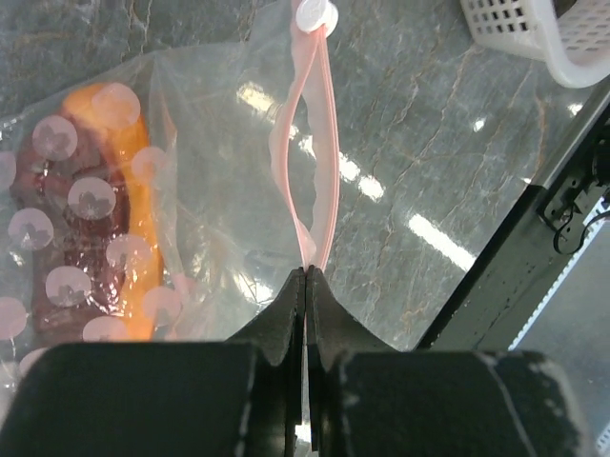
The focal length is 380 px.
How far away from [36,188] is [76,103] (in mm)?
61

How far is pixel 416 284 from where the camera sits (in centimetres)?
38.5

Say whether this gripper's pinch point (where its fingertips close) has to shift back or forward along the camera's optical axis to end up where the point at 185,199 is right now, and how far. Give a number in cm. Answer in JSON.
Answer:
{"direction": "forward", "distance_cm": 12.9}

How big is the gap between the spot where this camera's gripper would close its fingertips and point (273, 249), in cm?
16.6

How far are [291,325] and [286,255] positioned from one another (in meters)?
0.228

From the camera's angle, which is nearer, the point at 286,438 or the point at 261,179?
the point at 286,438

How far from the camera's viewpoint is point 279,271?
0.319m

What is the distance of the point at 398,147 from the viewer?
33.2cm

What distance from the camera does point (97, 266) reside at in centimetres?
25.8

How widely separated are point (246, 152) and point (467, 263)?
10.43 inches

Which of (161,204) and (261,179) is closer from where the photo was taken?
(161,204)

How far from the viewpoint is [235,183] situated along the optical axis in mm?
290

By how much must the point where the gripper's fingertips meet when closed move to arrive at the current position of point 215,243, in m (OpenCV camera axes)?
(-0.073, -0.008, 0.146)

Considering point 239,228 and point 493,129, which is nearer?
point 239,228

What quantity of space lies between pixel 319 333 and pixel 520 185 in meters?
0.392

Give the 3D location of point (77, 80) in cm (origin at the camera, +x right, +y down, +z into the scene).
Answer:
(-14.8, -9.5, 23.4)

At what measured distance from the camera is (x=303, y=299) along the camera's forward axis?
0.113 meters

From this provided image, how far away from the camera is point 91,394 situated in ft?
0.101

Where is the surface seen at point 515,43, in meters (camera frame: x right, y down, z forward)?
(0.152, -0.138, 0.274)

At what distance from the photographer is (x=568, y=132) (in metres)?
0.403

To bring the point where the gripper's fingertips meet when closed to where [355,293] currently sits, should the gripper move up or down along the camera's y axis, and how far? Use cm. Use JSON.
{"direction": "down", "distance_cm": 4.3}

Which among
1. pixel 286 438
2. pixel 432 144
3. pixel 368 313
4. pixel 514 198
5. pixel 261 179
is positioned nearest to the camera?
pixel 286 438

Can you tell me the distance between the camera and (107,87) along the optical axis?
0.238 m

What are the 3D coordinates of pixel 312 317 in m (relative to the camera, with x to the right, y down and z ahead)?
(0.000, 0.023, 0.097)

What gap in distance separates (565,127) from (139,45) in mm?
418

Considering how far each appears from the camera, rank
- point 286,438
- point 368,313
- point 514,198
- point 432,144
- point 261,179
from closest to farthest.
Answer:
point 286,438 → point 261,179 → point 432,144 → point 368,313 → point 514,198
